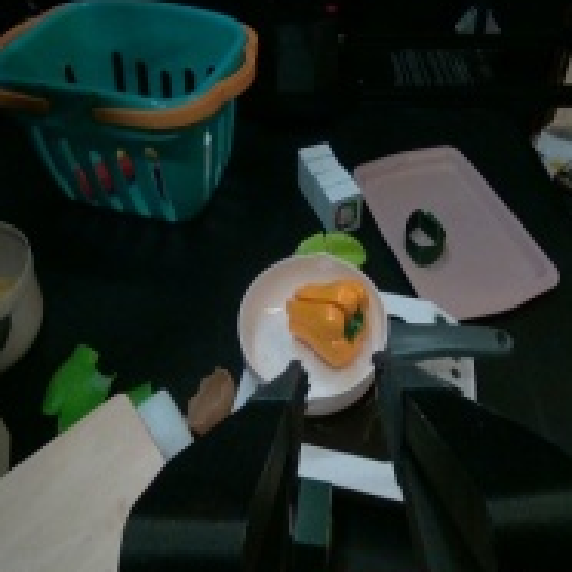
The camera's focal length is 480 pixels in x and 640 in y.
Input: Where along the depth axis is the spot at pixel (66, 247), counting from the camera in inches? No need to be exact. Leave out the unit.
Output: 19
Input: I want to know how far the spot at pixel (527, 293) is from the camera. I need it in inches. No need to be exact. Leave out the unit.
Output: 17
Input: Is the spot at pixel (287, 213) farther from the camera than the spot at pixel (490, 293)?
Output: yes
